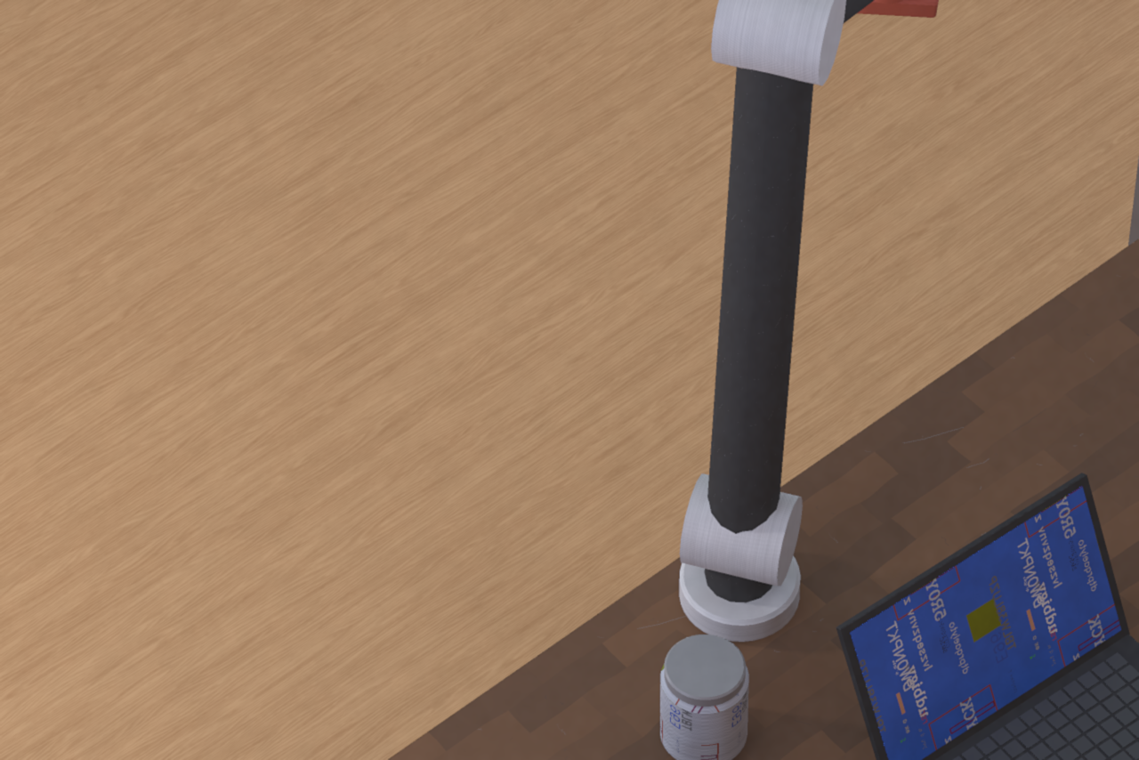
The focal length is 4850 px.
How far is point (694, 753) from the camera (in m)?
4.798
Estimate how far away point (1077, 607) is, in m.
4.859
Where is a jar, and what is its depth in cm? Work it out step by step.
Position in the image: (704, 699)
Opposite edges: (660, 697), (747, 697)
Size in the image = 747 − 660 = 87 px
True size ≈ 8.5 cm
Distance = focal length × true size / size in the image = 4850 × 8.5 / 87 = 473.9 cm
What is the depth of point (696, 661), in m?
4.761
